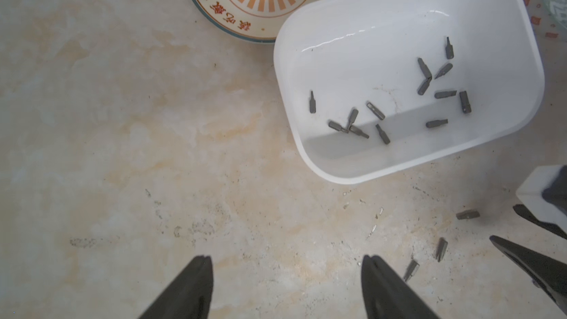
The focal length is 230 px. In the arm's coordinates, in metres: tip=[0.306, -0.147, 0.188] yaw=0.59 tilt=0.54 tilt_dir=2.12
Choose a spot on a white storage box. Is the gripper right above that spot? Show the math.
White storage box: pixel (370, 32)
Spot straight below the gripper: (273, 182)
Gap right in the image ≈ 0.117 m
Gap up in the image ≈ 0.167 m
Image right, in the arm's axes = (cos(yaw), sin(yaw)) = (cos(0.59), sin(0.59)) = (0.831, 0.556)
Image up, in the arm's axes = (-sin(yaw), cos(yaw)) = (-0.556, 0.831)
Move = gap right * image right + gap up * image up = 0.117 * (0.831, 0.556) + 0.167 * (-0.556, 0.831) = (0.004, 0.204) m
Goal = tip + move = (0.306, -0.147) + (0.004, 0.204) = (0.310, 0.057) m
Length of the move = sqrt(0.004^2 + 0.204^2) = 0.204 m
Lined up (within 0.02 m)? 0.204 >= 0.02, so no
